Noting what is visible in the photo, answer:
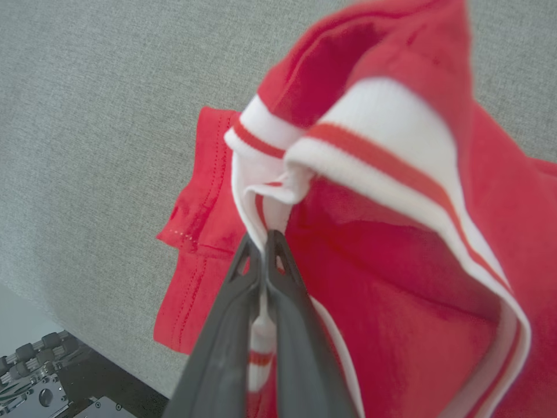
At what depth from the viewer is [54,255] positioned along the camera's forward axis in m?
0.192

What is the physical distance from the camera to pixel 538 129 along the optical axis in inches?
5.85

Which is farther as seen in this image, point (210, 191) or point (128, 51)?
point (128, 51)

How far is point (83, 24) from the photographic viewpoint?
0.663ft

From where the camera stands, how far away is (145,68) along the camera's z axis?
18.7 centimetres

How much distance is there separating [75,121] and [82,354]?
384mm

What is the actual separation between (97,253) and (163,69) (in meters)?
0.128

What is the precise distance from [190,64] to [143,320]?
0.166 meters

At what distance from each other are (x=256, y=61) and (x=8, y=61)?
0.206m

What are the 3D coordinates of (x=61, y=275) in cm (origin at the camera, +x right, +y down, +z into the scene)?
(-15.0, 4.6, 19.2)

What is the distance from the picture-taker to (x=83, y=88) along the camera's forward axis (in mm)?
194

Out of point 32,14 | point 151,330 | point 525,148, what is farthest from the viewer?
point 32,14

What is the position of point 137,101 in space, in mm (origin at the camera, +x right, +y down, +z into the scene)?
(-93, -70, 185)

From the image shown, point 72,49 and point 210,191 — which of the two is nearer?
point 210,191

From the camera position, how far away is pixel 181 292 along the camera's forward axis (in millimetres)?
160

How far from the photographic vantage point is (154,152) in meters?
0.179

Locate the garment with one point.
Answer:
(395, 261)

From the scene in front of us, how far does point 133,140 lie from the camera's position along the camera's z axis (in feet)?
0.598
